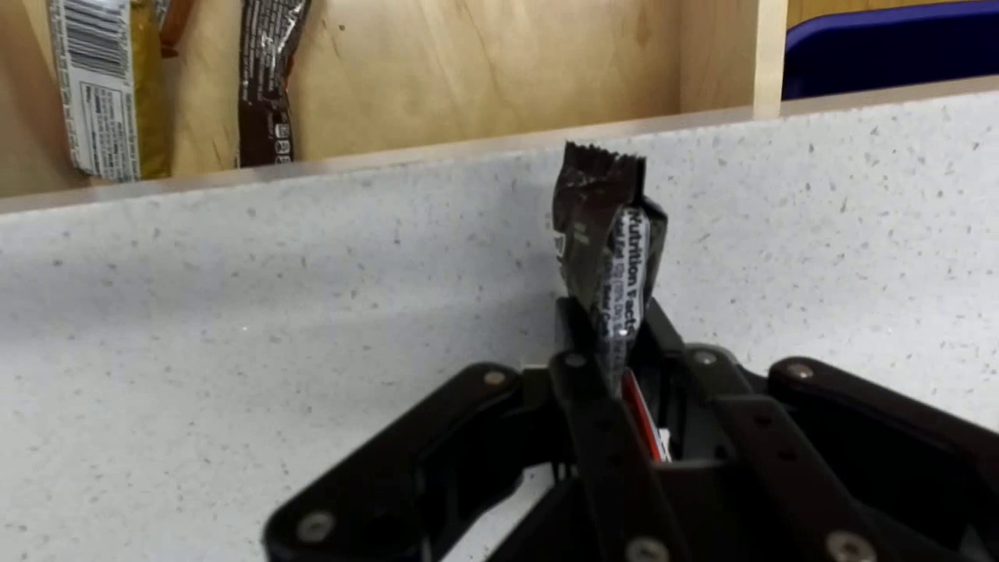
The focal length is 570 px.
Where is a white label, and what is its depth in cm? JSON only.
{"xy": [91, 37], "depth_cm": 25.6}
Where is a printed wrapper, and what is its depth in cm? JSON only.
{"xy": [609, 223], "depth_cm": 13.4}
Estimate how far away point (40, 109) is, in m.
0.295
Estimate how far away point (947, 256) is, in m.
0.208
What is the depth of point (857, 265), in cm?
20.7
